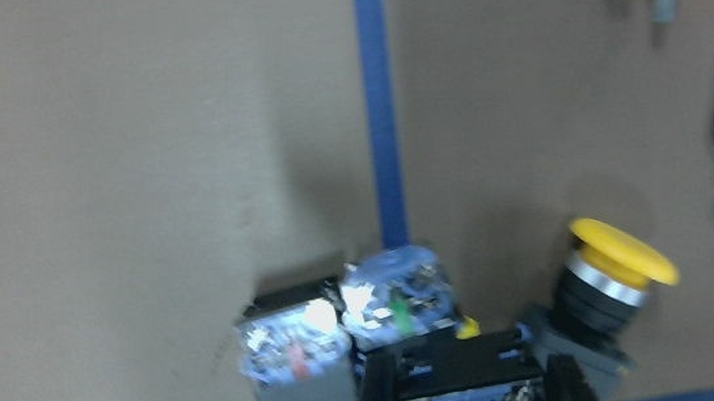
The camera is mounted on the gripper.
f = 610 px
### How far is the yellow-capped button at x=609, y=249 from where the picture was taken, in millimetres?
200 millimetres.

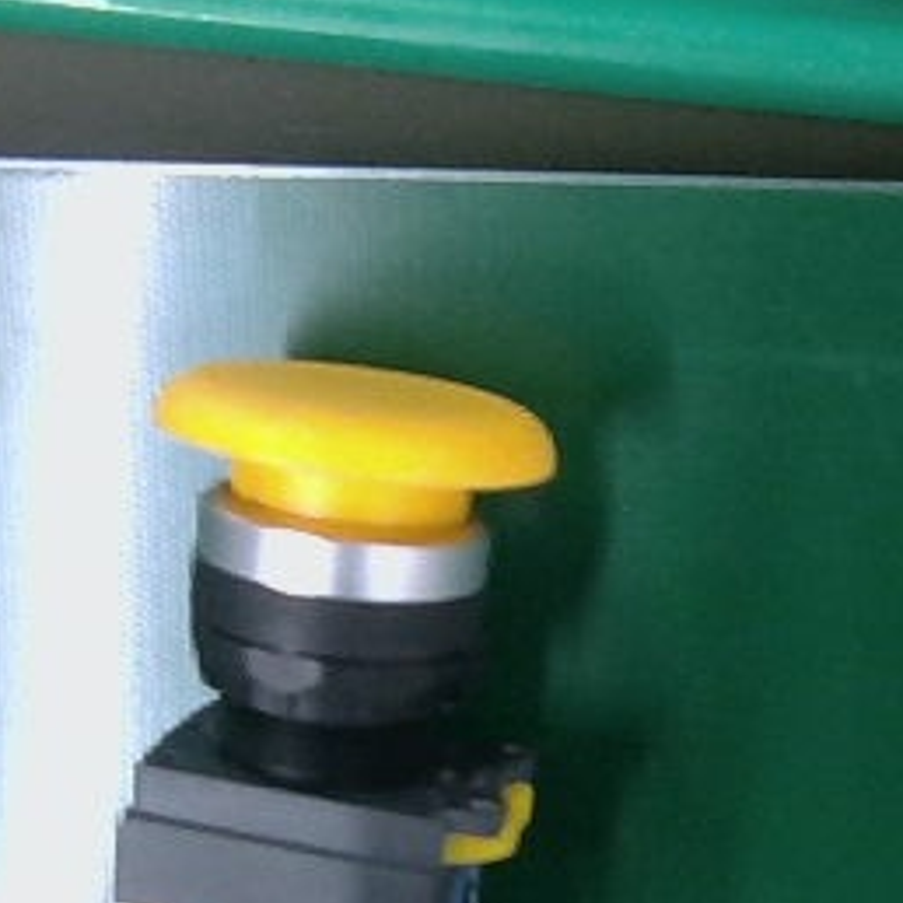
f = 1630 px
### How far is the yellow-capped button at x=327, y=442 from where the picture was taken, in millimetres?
144 millimetres.

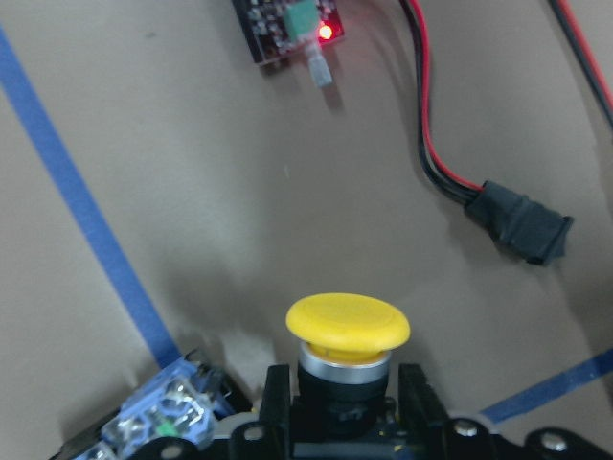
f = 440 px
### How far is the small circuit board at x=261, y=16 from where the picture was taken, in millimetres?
156 millimetres.

